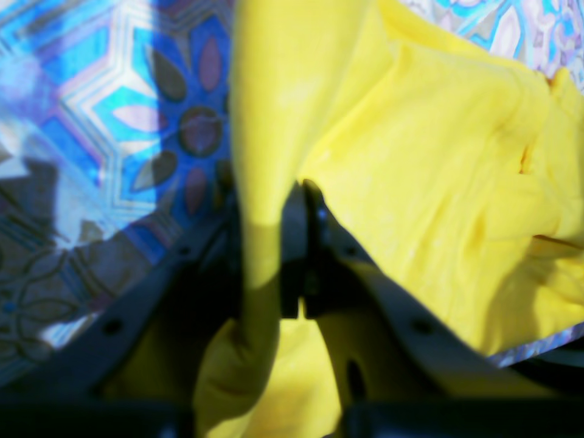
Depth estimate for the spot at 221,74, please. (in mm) The spot at 221,74 sits about 115 millimeters away.
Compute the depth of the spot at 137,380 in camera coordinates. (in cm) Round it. 6 centimeters, roughly.
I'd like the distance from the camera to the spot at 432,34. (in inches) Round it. Close to 6 inches.
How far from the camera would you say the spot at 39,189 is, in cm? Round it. Its depth is about 9 centimeters.
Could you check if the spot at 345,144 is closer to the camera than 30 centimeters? yep
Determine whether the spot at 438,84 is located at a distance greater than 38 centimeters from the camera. nope
